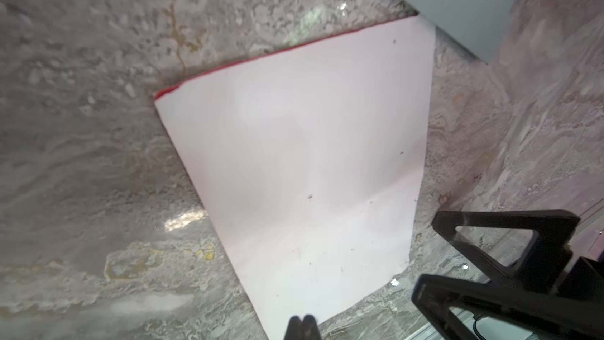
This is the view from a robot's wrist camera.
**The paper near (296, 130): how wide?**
129 millimetres

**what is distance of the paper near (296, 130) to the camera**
108 millimetres

